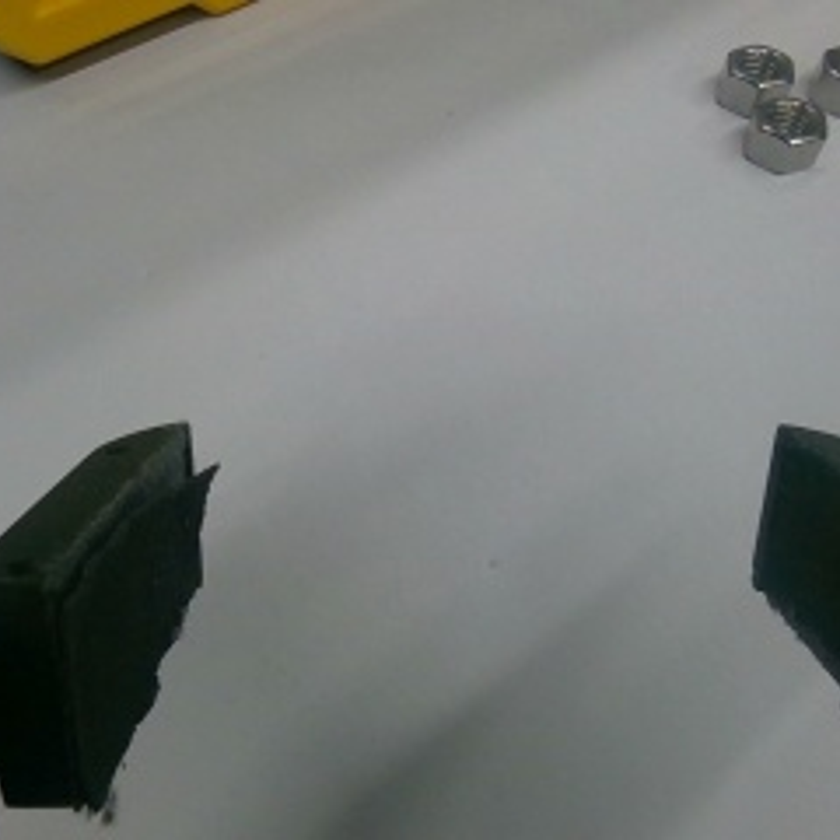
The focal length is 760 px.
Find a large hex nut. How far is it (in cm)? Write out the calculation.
Location: (785, 131)
Edge pixels: (768, 169), (802, 100)
Size in the image = √((802 - 768)² + (169 - 100)²) = 77 px
Real size ≈ 2.3 cm
Depth = focal length · real size / size in the image = 760 · 2.3 / 77 = 22.7 cm
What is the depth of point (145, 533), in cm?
8.1
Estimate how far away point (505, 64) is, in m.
0.27
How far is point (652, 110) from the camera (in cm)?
25.3
